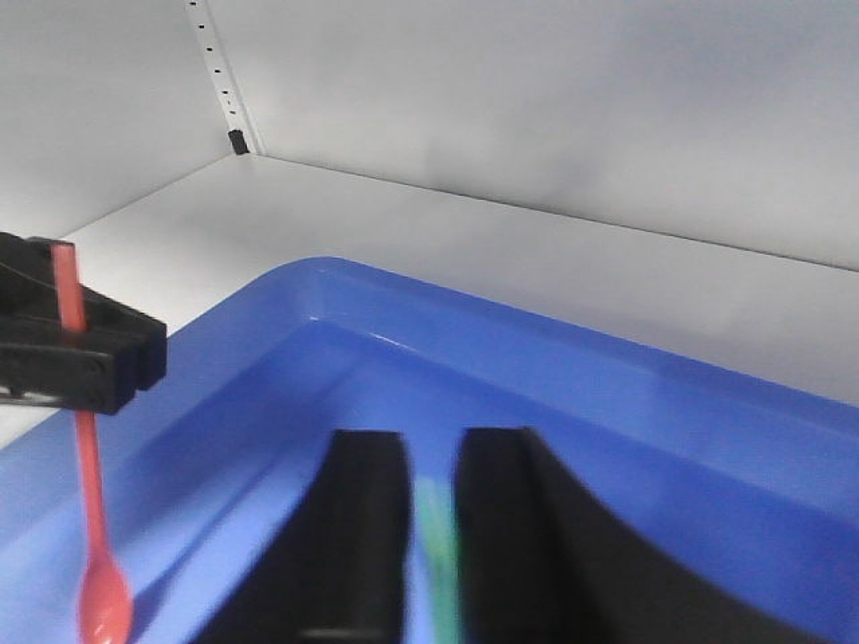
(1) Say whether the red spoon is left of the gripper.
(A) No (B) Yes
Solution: (B)
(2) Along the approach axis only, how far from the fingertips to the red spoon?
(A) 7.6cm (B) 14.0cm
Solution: (A)
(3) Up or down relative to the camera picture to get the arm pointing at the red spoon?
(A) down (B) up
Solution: (A)
